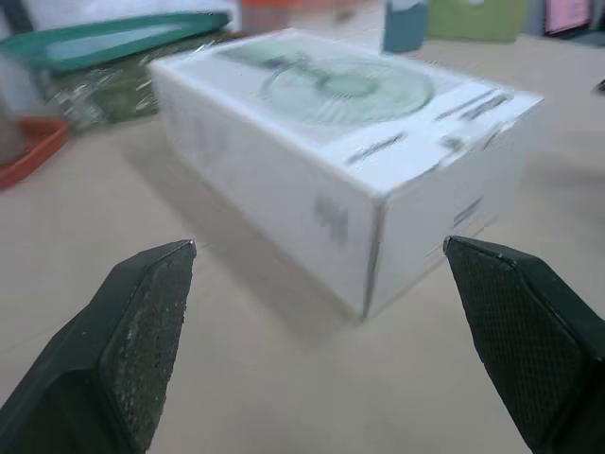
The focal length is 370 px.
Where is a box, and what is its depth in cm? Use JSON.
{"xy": [360, 156], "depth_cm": 17.3}
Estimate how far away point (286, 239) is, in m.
0.23
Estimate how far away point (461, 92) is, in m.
0.23
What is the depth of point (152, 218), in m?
0.27
